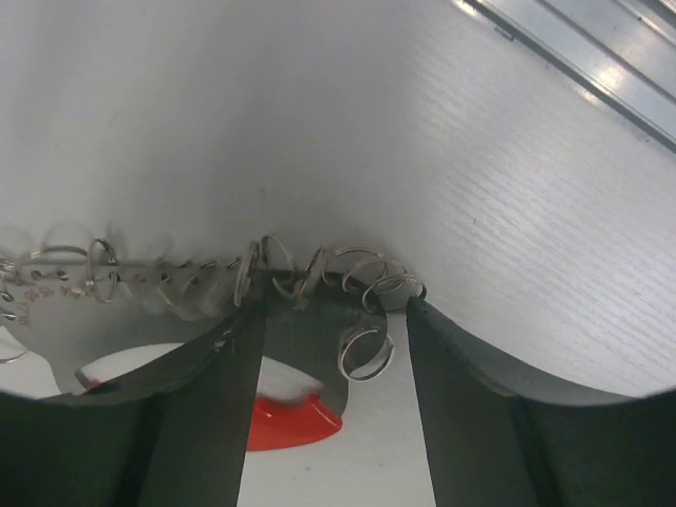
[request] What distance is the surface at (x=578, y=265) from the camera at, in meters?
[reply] Approx. 0.143 m
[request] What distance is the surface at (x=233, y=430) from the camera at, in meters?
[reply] Approx. 0.105 m
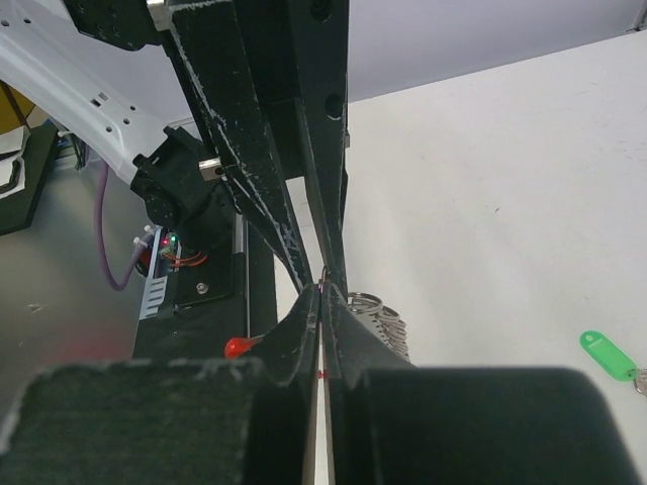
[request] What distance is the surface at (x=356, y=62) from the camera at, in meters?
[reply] Approx. 0.679 m
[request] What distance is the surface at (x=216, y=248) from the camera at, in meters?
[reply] Approx. 0.491 m
